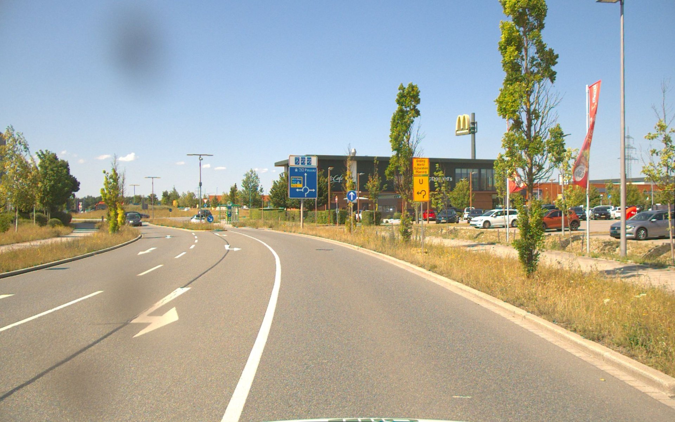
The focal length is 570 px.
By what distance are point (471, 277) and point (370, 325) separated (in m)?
5.02

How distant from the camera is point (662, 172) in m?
20.2

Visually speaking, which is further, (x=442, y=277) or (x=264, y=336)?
(x=442, y=277)

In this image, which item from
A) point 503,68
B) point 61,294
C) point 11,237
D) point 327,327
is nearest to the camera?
point 327,327

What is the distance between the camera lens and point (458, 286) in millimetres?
11841

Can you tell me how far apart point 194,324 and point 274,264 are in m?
9.40

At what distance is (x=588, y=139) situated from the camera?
2244 cm

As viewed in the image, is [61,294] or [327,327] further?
[61,294]

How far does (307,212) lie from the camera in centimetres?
6960

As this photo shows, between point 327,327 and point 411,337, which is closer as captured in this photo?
point 411,337

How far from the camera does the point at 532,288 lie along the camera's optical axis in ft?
31.6

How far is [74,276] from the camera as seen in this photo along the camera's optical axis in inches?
588

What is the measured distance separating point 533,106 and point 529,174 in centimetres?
139

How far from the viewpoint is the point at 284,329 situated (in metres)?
7.47

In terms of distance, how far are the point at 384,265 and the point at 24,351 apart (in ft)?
39.1

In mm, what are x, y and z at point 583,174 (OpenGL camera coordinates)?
(9721, 1274, -22923)

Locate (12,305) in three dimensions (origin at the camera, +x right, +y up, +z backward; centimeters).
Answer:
(-585, -165, -1005)

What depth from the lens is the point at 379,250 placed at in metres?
21.6

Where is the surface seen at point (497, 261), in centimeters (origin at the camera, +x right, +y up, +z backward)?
(432, -144, -1581)

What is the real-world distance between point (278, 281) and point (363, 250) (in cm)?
1097

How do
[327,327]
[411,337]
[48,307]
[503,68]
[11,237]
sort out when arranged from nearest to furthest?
1. [411,337]
2. [327,327]
3. [48,307]
4. [503,68]
5. [11,237]

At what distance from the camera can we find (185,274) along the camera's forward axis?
14498 millimetres

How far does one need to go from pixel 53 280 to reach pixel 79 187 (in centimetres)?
6187
